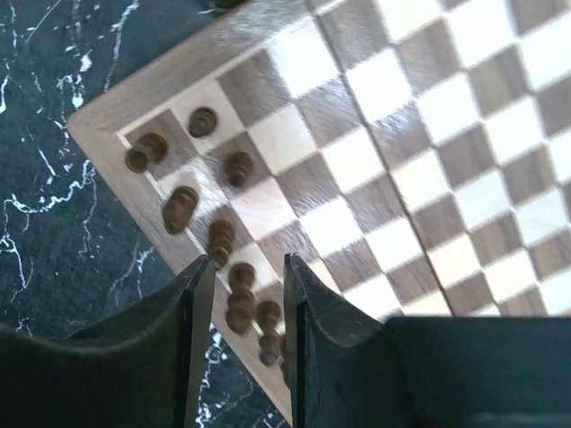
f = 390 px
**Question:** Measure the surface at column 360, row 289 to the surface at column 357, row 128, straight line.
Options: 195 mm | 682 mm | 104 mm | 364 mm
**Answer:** 104 mm

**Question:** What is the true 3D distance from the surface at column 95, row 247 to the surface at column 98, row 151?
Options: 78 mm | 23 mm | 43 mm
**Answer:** 78 mm

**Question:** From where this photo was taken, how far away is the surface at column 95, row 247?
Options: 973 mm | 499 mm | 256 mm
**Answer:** 256 mm

